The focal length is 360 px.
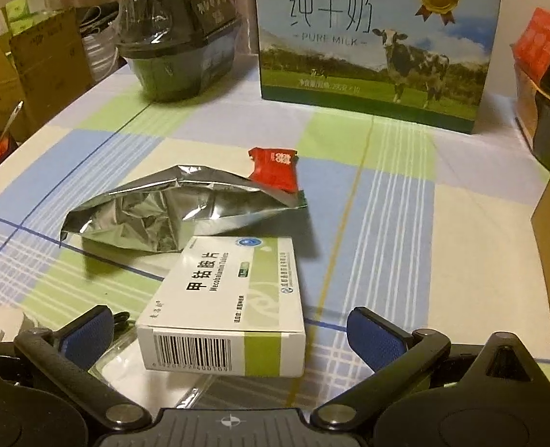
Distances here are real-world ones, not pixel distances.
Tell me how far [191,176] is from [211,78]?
0.879 feet

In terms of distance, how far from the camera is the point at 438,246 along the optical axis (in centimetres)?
26.6

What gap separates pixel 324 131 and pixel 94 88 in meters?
0.365

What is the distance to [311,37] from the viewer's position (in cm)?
36.1

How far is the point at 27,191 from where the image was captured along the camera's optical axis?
0.317 metres

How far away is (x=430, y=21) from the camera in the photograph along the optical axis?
1.011 feet

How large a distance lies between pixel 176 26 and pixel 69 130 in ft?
0.630

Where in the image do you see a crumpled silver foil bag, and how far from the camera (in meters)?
(173,218), 0.244 meters

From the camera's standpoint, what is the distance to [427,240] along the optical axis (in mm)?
270

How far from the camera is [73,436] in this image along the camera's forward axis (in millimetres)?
45

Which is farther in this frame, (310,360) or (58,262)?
(58,262)

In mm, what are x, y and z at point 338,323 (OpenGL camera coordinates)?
(41, -63, -223)

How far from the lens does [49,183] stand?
0.325 metres

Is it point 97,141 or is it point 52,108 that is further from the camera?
point 52,108

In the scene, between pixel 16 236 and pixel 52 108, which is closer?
pixel 16 236

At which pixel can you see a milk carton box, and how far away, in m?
(370, 38), 0.342 m

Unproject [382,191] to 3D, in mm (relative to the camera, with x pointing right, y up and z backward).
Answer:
(95, 28, -311)

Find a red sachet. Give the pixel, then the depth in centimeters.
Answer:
(272, 166), 30.6 centimeters

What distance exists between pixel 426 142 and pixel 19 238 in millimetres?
425

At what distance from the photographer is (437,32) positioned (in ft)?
1.030

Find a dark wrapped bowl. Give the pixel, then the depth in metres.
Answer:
(178, 38), 0.363 metres
